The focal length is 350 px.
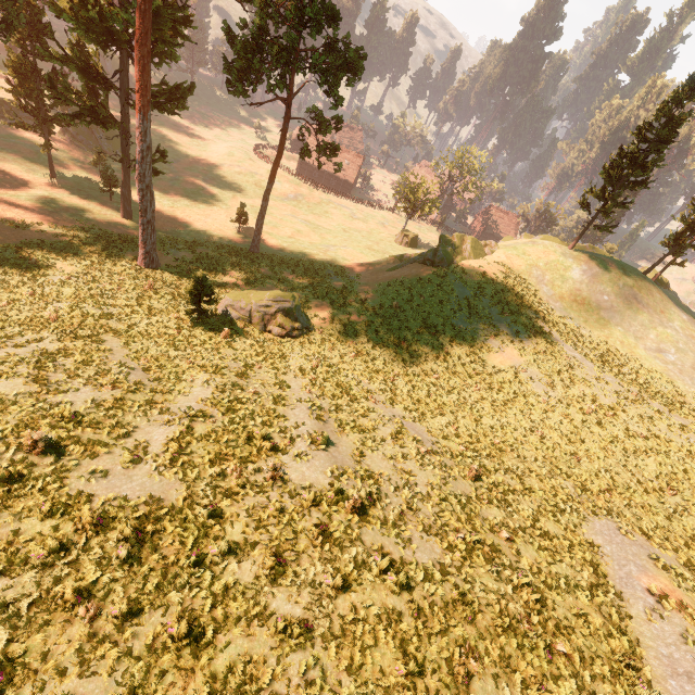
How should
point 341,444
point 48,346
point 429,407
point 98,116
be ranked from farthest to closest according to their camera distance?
point 98,116, point 429,407, point 48,346, point 341,444

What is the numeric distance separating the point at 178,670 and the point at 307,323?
69.2ft

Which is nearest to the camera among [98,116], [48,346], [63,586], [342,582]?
[63,586]

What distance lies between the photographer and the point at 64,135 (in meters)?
45.9

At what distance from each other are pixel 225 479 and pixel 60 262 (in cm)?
2380

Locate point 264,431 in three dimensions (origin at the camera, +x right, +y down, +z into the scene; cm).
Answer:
(-318, 322, 1330)

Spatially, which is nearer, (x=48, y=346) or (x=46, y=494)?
(x=46, y=494)

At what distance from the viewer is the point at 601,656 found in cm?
932

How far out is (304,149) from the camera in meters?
30.1

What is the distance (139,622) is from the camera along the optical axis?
6953 millimetres

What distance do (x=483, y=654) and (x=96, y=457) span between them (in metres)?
11.8

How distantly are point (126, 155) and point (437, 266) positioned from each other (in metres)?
30.1

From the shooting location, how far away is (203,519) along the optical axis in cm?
945

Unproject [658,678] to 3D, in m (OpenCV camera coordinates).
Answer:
(8.43, 8.96, 9.41)

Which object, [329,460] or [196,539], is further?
[329,460]

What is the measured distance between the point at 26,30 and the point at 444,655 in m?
49.0

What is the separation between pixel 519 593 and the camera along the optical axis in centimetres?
1014

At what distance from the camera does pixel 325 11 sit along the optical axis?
2355cm

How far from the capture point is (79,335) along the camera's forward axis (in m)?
17.3

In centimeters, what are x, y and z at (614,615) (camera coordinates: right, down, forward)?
(826, 829, 1077)

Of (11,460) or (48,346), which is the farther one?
(48,346)

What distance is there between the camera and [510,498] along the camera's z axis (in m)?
14.9

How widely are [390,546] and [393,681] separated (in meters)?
3.22
